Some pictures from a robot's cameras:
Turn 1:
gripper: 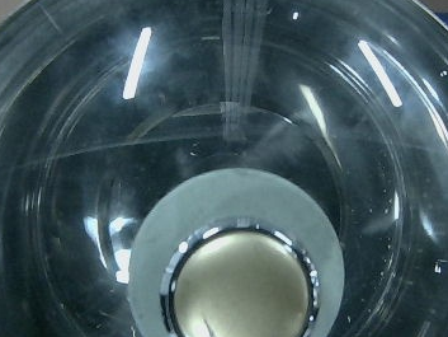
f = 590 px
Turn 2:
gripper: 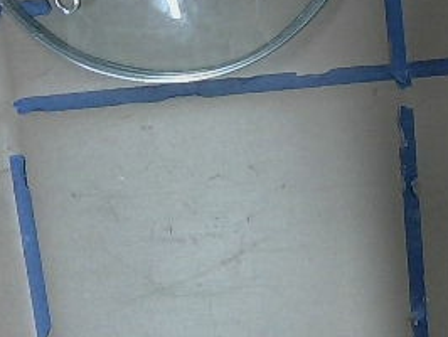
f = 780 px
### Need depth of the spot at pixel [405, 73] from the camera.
Roughly 0.460 meters.

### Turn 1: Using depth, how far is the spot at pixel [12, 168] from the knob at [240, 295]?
Roughly 0.115 meters.

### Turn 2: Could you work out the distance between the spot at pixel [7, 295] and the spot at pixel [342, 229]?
Roughly 0.219 meters.

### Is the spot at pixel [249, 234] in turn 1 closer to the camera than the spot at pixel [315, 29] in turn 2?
Yep.

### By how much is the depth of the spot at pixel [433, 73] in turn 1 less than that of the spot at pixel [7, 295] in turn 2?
0.306 meters.

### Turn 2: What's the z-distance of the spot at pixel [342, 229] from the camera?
Roughly 0.485 meters.

